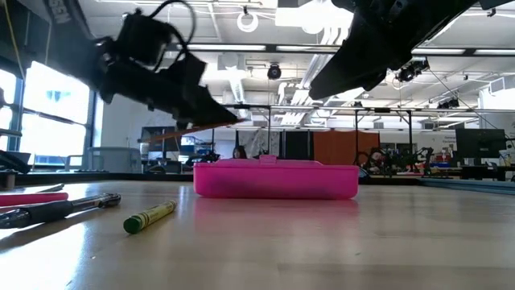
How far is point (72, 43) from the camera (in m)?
0.382
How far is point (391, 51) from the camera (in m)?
0.228
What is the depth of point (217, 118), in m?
0.441
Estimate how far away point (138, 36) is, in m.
0.409
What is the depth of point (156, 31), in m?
0.422
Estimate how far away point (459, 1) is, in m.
0.243
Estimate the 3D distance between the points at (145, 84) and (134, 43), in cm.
6.6
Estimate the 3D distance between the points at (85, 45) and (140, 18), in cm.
9.1
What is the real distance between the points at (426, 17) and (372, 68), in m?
0.066
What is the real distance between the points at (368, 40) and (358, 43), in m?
0.010
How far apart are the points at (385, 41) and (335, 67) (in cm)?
4.7
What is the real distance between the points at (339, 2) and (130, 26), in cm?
31.8
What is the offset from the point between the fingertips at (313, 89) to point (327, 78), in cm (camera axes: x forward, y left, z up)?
-2.0, -0.9, 0.7
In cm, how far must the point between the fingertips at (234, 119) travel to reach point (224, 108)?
2.9
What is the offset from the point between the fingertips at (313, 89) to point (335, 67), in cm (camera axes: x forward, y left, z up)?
-2.3, -1.6, 1.7
